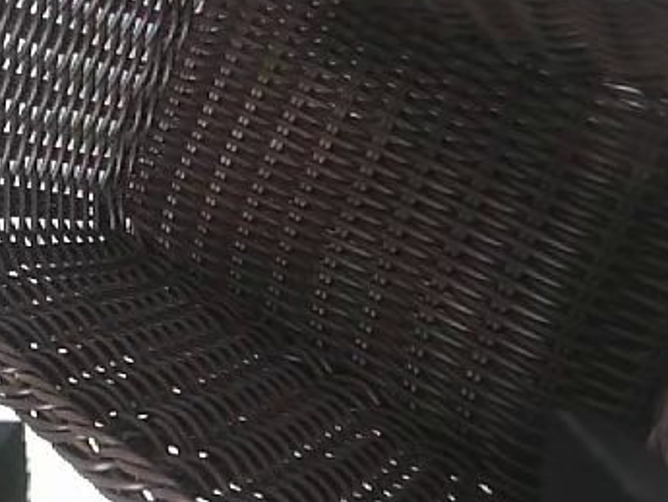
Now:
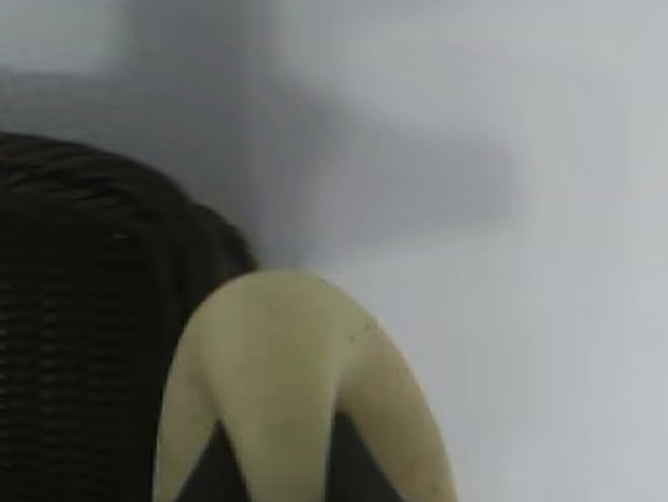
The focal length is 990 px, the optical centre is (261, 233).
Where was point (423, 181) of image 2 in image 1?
out of view
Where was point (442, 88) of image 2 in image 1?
out of view
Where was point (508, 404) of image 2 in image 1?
out of view
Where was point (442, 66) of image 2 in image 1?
out of view
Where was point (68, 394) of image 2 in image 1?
[471, 264]
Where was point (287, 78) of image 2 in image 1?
out of view
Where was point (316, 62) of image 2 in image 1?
out of view
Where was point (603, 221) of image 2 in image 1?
out of view
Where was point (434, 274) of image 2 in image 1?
out of view
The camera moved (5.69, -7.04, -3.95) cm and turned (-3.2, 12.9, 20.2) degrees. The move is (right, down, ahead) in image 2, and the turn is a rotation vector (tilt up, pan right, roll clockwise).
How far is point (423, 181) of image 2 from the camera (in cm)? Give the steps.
Same point in image 1: out of view, so can't triangulate
Estimated depth ≈ 31.0 cm
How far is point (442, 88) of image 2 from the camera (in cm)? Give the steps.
Same point in image 1: out of view, so can't triangulate
Estimated depth ≈ 30.7 cm
